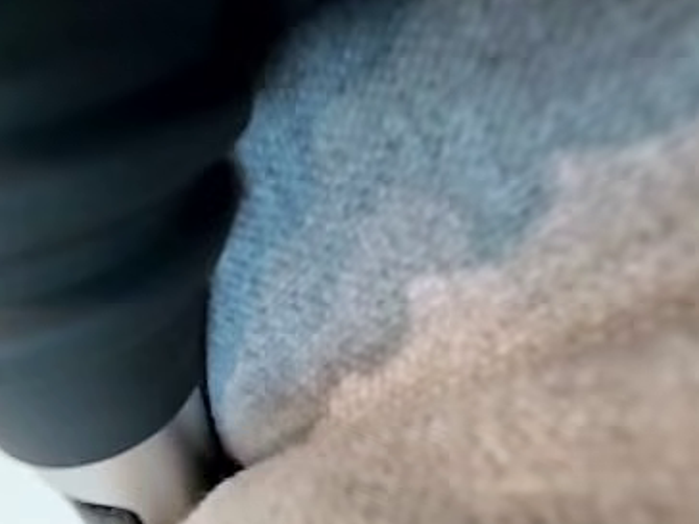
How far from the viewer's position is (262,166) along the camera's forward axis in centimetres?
6.0

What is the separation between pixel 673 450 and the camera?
39 millimetres

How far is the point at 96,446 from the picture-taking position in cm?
6.6

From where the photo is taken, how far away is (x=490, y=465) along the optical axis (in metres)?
0.046

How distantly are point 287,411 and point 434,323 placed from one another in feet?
0.073

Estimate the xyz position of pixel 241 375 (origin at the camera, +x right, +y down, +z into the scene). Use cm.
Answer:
(-1.3, 1.3, 6.7)

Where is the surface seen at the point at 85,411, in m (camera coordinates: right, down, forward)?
(-0.029, 0.016, 0.061)

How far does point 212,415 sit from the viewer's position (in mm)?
74

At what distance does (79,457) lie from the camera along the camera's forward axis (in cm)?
6.6

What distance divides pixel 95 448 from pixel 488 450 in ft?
0.150

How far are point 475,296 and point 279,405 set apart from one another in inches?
1.06

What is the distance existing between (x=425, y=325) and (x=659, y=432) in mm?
21

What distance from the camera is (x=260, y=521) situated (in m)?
0.056

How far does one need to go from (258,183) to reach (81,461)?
40mm

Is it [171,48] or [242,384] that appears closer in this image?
[171,48]

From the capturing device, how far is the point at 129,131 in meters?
0.046

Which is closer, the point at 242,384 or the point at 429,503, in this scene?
the point at 429,503

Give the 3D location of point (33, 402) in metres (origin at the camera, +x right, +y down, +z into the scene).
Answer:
(-0.033, 0.015, 0.058)

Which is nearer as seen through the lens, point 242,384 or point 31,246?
point 31,246

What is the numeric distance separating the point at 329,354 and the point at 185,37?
33 mm

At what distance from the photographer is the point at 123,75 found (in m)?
0.044
